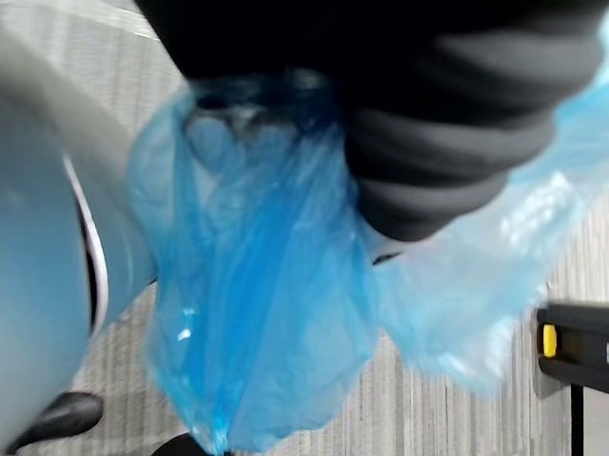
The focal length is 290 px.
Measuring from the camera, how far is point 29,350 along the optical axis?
0.471 feet

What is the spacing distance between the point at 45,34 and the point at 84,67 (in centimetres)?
7.1

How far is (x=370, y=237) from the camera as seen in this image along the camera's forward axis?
0.260 feet

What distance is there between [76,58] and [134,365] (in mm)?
533

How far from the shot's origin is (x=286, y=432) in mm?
148

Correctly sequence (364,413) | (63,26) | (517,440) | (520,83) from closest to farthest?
1. (520,83)
2. (63,26)
3. (364,413)
4. (517,440)

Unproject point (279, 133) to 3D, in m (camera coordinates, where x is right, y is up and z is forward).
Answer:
(-0.009, 0.026, 0.073)

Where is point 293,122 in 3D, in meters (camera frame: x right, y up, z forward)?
(-0.005, 0.028, 0.071)

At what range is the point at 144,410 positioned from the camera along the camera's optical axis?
512mm

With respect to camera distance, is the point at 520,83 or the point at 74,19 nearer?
the point at 520,83

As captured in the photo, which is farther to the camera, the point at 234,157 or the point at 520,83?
the point at 234,157

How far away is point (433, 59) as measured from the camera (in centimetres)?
4.0

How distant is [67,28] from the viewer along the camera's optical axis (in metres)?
0.473

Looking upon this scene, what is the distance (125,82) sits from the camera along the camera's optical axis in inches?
20.04

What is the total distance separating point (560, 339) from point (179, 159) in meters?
1.477

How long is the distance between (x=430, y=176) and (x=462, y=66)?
18mm

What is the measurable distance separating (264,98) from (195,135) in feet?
0.076

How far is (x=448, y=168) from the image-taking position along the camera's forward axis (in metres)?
0.051

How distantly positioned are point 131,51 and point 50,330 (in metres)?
0.564

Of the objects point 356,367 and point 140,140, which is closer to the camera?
point 140,140

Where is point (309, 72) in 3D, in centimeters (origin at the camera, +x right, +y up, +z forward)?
(-0.1, 3.1, 5.5)

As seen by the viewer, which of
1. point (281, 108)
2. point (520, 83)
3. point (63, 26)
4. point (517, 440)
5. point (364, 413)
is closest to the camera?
point (520, 83)

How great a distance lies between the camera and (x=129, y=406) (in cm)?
50.3
